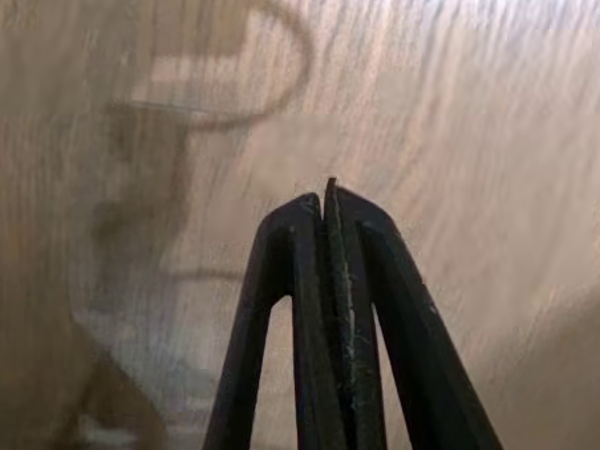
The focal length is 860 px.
### Guess how far the surface at column 125, row 56 is from the lens.
A) 17.5 inches
B) 10.5 inches
A)

### From this vantage point, how far off is the surface at column 458, row 162?
A) 33.8 inches
B) 10.6 inches
C) 19.0 inches
C)

### Can you estimate how far the surface at column 543, row 397 is from the surface at column 458, row 162?
A) 3.2 inches
B) 1.5 inches
C) 6.9 inches
D) 14.6 inches
C)

